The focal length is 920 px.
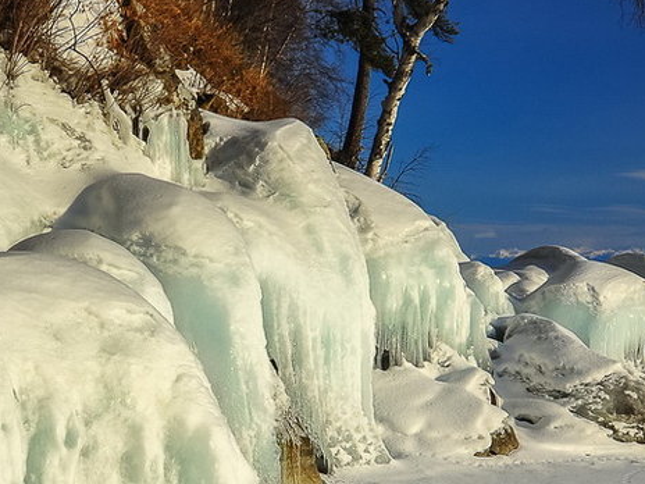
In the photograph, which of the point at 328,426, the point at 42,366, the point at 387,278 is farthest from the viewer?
the point at 387,278

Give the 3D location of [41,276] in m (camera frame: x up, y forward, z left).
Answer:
(-0.10, 2.74, 0.86)

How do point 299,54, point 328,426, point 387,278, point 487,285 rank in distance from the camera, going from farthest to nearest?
point 299,54 > point 487,285 > point 387,278 > point 328,426

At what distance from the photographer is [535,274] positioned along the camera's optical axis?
11553 mm

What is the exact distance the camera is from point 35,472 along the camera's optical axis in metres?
2.43

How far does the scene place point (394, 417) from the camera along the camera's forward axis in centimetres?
639

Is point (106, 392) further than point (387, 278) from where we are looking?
No

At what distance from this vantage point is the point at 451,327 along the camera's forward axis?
7.31 m

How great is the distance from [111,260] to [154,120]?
2.49 meters

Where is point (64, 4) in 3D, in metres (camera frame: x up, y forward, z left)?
(1.58, 6.12, 1.73)

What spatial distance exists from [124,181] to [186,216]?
23.0 inches

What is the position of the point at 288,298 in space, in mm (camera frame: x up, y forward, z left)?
(-338, 5508, 213)

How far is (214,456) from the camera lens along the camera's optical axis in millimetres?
2679

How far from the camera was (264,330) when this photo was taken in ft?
17.6

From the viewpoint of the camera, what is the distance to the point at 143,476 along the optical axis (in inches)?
103

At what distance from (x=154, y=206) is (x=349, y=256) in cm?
160

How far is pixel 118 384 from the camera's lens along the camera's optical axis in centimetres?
262

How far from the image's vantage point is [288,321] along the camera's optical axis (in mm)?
5490

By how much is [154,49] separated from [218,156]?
0.98 meters

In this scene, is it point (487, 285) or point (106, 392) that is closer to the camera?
point (106, 392)

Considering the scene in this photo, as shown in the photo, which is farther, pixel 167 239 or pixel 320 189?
pixel 320 189

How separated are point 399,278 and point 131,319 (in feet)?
14.5

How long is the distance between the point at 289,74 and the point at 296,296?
1371cm
